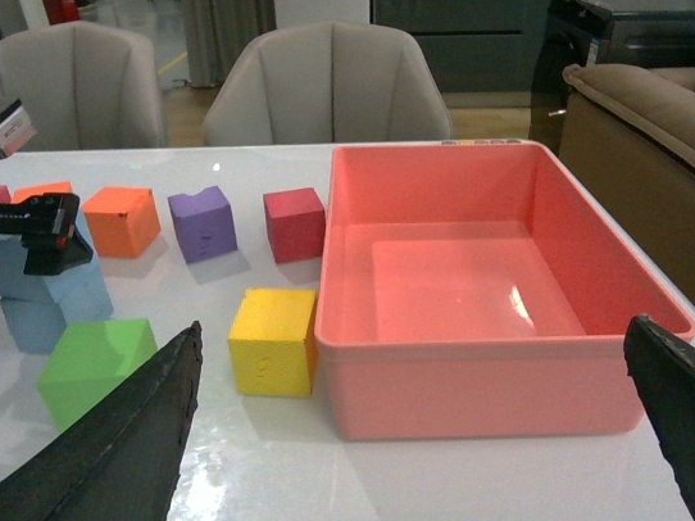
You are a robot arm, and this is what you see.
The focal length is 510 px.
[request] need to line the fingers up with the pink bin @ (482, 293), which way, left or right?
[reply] right
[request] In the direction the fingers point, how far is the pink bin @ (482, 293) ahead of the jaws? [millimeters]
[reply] 339 millimeters
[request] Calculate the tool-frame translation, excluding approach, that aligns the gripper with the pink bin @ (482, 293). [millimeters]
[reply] right: 126 millimeters; down: 257 millimeters
